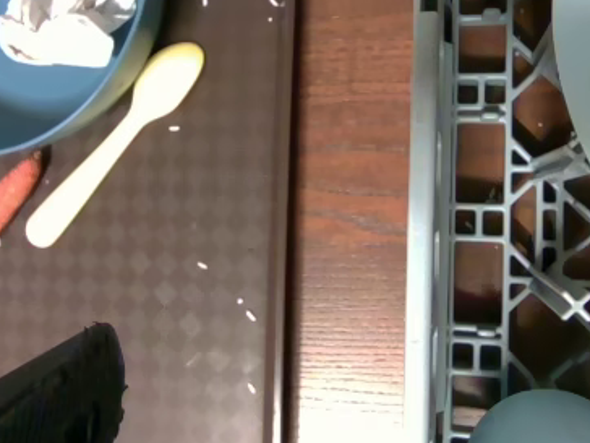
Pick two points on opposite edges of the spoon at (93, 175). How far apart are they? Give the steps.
Physical size ≈ 15.9 cm
Edges: (39, 247), (193, 44)
Apparent size = √((193 − 39)² + (247 − 44)²) = 255 px
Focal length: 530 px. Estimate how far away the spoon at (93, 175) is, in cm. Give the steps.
Distance from the camera = focal length × physical size / apparent size = 530 × 15.9 / 255 = 33.0 cm
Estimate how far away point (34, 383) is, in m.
0.073
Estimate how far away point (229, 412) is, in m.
0.302
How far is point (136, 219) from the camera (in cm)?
32.0
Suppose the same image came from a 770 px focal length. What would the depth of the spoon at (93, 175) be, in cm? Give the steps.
Distance from the camera = focal length × physical size / apparent size = 770 × 15.9 / 255 = 48.0 cm
